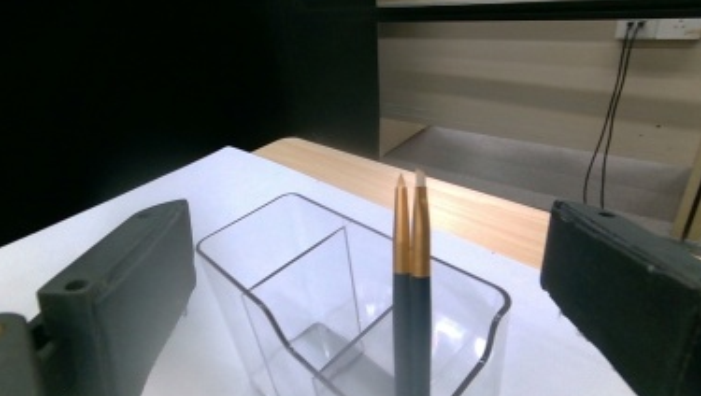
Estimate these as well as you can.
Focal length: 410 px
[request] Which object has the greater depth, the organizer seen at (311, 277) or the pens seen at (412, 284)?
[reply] The organizer.
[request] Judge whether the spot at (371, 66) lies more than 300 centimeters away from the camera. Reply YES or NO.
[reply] NO.
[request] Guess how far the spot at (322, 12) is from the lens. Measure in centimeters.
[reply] 111.1 centimeters.
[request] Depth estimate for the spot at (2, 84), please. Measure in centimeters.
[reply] 60.9 centimeters.
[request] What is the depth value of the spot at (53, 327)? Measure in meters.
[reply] 0.048 meters.
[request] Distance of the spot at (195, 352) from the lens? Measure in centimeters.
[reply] 26.1 centimeters.
